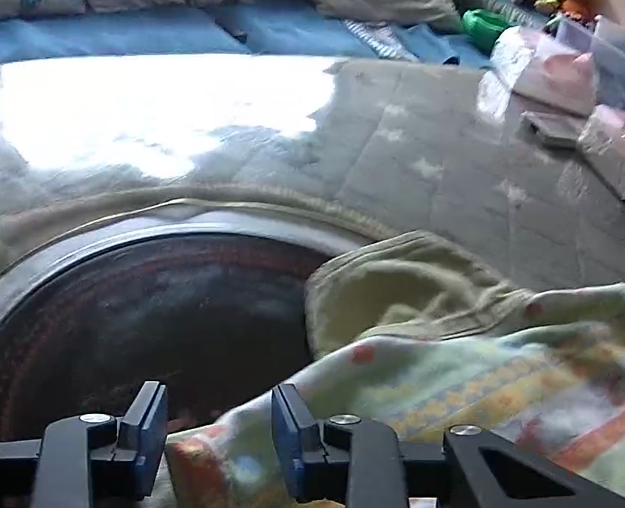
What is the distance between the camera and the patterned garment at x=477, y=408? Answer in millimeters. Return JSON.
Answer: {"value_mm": 195}
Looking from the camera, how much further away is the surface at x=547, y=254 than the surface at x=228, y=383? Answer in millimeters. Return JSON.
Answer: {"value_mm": 125}
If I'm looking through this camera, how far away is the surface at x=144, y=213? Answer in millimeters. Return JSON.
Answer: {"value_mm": 261}
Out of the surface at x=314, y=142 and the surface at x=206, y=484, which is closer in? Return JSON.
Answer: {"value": "surface at x=206, y=484"}
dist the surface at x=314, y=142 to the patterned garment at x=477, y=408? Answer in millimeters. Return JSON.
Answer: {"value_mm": 208}
